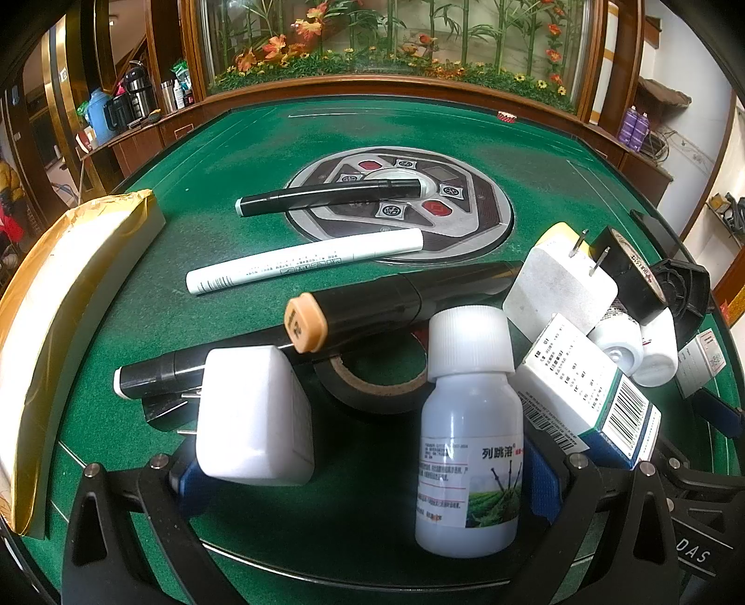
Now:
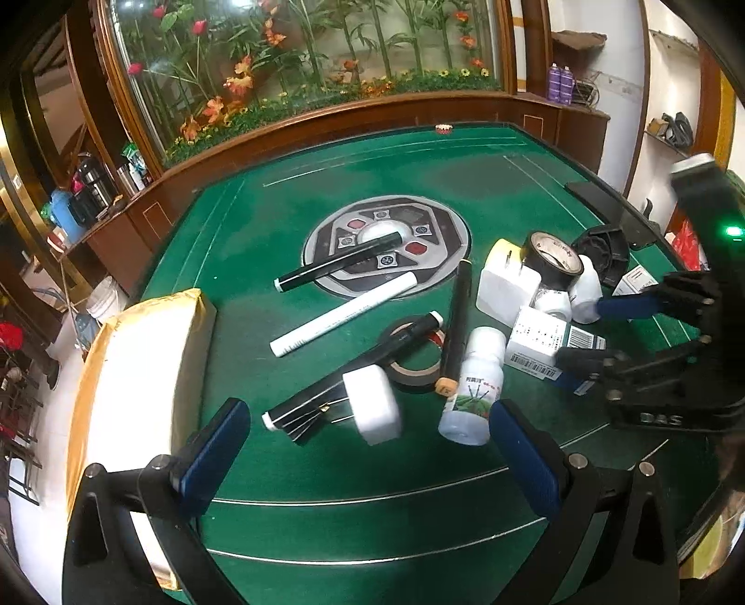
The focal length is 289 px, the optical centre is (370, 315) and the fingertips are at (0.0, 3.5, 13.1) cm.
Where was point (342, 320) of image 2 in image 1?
[292, 266]
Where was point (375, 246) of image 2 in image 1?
[382, 188]
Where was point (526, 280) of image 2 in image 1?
[598, 286]
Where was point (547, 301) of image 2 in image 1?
[615, 328]
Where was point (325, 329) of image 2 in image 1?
[263, 272]
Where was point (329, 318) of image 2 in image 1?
[274, 258]
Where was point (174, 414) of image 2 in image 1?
[54, 325]
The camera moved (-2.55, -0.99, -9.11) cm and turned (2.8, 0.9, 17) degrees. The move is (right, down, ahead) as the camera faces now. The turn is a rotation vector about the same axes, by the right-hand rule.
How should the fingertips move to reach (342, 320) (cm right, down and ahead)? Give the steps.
Match in image 1: (292, 266)
Lens distortion: small
Without the rotation = (292, 266) rotated by (-2.8, -0.9, -17) degrees = (279, 306)
Shift in x = 279 - 342 = -63 px
Pixels from centre = 279 - 370 = -91 px
Depth = (focal length · move right - pixels from centre · move ahead) / shift = (289 · (-2.55) - (-91) · (-9.11)) / (-63) = (-736.95 - 829.01) / (-63) = -1565.96 / (-63) = 24.9 cm
Right of the camera = (x - centre x) · depth / focal length = (342 - 370) · 24.9 / 289 = -2.4 cm
Down from the camera = (y - centre y) · depth / focal length = (320 - 315) · 24.9 / 289 = 0.4 cm
Offset = (right, down, depth) - fingertips = (-2.4, 0.4, 24.9) - (0.0, 3.5, 13.1) = (-2.4, -3.1, 11.8) cm
If I closed now, would that point be between the fingertips? no
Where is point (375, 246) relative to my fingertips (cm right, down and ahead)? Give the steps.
Match in image 1: (382, 188)
Lens distortion: too large to triangulate
Depth ≈ 29.0 cm
Right of the camera ≈ 0.5 cm
Down from the camera ≈ -7.1 cm
Offset = (right, down, depth) - fingertips = (0.5, -7.1, 29.0) - (0.0, 3.5, 13.1) = (0.5, -10.6, 15.9) cm
If I closed now, would that point be between the fingertips? no
